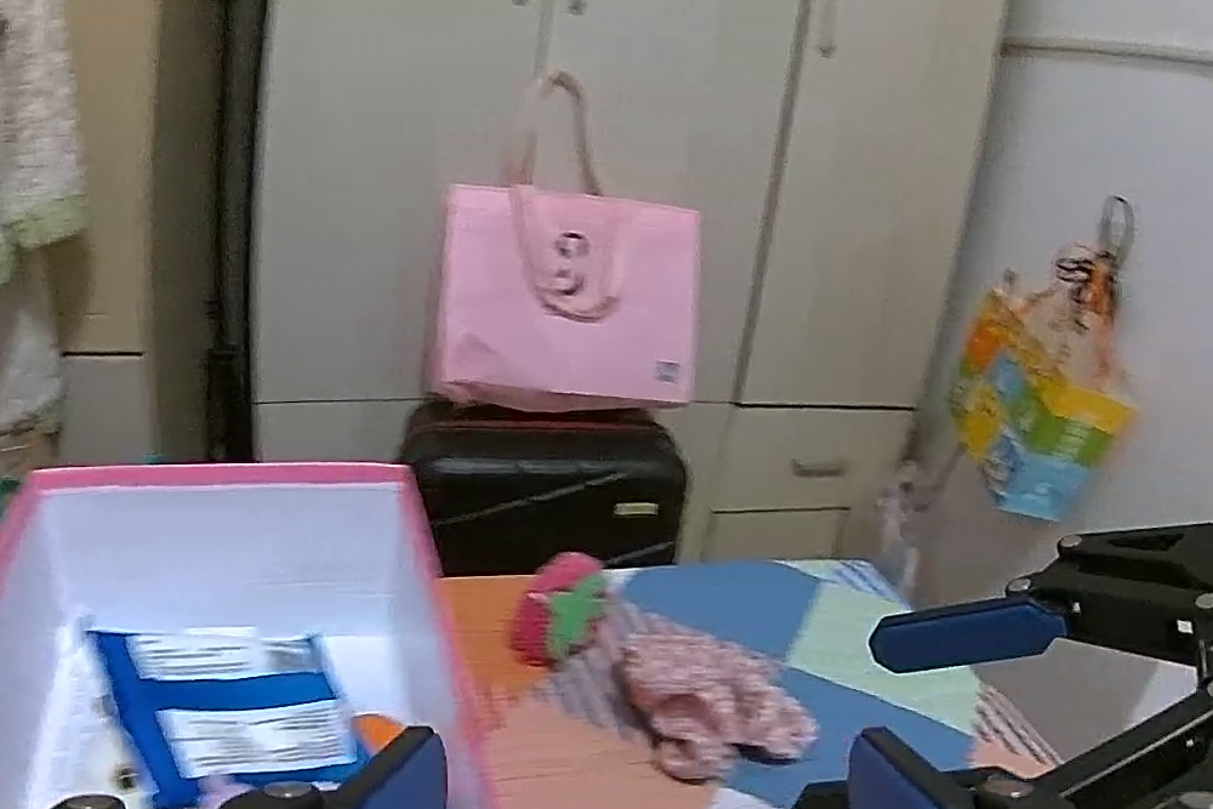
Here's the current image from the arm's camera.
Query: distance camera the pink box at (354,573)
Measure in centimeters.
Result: 47.2 centimeters, roughly.
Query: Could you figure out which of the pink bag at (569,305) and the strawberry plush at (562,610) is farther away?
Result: The farther one is the pink bag.
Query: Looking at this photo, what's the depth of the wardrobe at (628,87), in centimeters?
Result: Its depth is about 105.7 centimeters.
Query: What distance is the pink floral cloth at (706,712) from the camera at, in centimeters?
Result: 43.5 centimeters from the camera.
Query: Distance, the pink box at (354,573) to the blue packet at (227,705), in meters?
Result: I get 0.152 meters.
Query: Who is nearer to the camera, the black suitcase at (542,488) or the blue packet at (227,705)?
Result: That would be the blue packet.
